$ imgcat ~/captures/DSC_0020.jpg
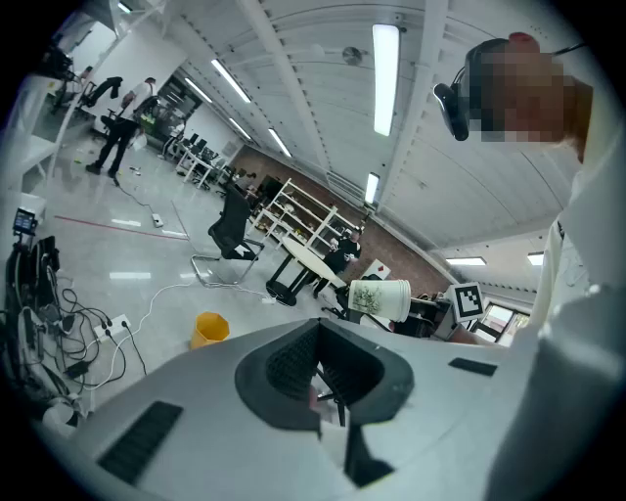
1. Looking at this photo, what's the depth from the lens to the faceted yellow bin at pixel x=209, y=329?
0.84 metres
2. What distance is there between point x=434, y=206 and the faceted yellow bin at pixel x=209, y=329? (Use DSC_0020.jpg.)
3.78 metres
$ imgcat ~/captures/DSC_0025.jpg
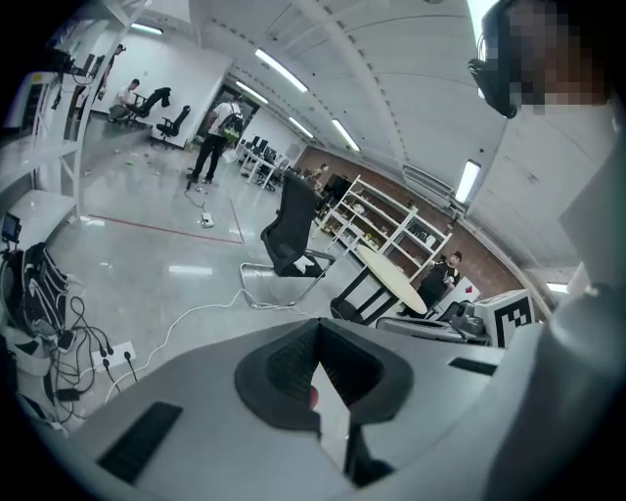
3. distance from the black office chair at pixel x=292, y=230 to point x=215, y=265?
0.78 metres
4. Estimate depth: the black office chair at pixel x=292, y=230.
1.01 metres
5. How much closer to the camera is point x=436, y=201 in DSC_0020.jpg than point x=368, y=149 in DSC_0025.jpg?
1.61 metres
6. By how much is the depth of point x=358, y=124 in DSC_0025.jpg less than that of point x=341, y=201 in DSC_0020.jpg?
1.86 metres
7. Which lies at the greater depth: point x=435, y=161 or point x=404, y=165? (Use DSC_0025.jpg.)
point x=404, y=165
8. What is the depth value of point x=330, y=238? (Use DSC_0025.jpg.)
4.31 metres
